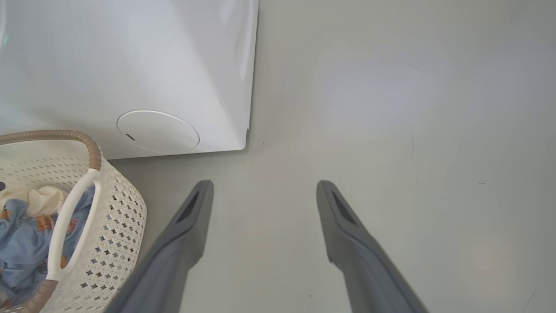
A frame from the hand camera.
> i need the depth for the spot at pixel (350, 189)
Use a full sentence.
The spot at pixel (350, 189) is at a depth of 35.5 cm.
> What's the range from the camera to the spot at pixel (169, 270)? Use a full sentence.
The spot at pixel (169, 270) has a depth from the camera of 6.1 cm.
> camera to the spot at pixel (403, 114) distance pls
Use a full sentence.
The scene depth at the spot at pixel (403, 114) is 39.7 cm.
